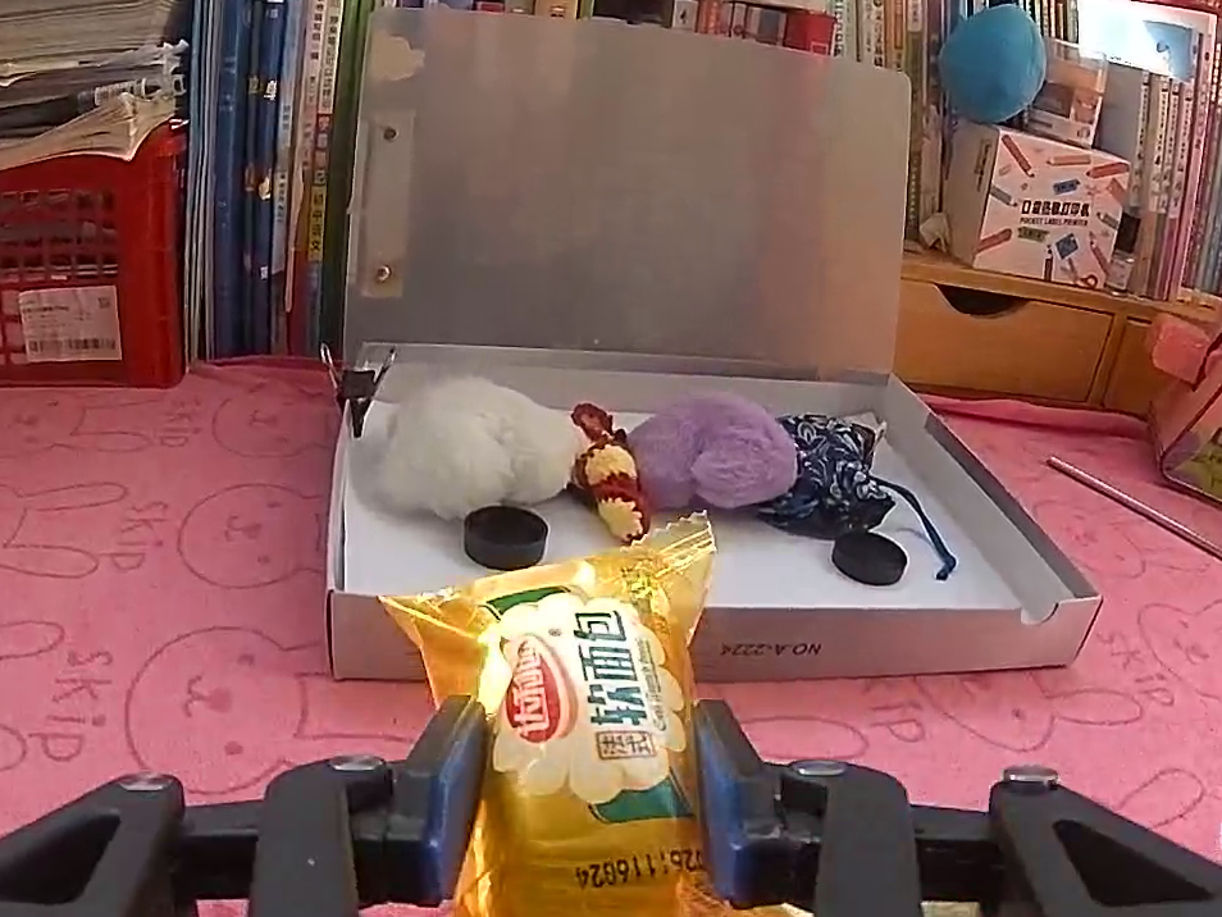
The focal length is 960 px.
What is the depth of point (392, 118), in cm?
47.5
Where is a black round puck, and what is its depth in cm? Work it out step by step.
Pixel: (500, 534)
Endpoints: (464, 537), (547, 537)
Size in pixels = 547 − 464 = 83 px
Physical size ≈ 3.3 cm
Depth = focal length × physical size / size in pixels = 960 × 3.3 / 83 = 38.2 cm
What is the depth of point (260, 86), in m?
0.45
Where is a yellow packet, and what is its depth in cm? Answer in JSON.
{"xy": [586, 888], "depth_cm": 13.2}
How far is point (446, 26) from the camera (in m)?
0.47
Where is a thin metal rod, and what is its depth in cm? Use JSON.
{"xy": [1054, 465], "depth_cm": 54.7}
